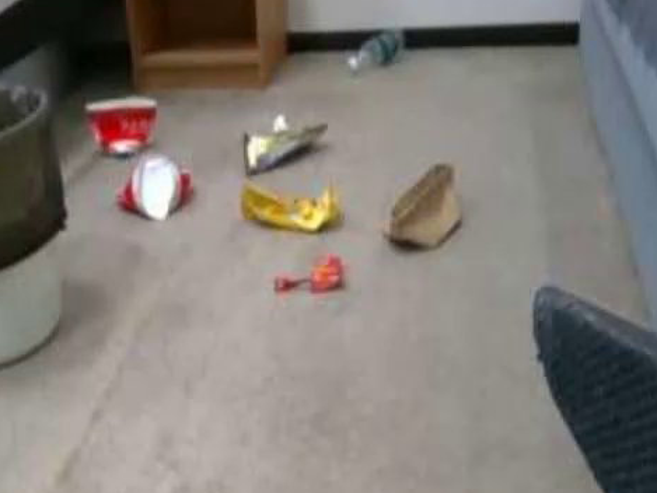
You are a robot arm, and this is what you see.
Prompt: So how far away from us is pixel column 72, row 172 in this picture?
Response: 149 cm

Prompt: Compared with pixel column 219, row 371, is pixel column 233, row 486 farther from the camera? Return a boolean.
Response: false

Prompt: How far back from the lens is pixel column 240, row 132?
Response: 165 cm

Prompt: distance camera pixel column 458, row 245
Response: 117 cm

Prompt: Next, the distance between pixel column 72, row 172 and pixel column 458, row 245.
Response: 85 cm

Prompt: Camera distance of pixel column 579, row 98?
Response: 170 cm

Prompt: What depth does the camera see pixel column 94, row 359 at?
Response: 93 cm

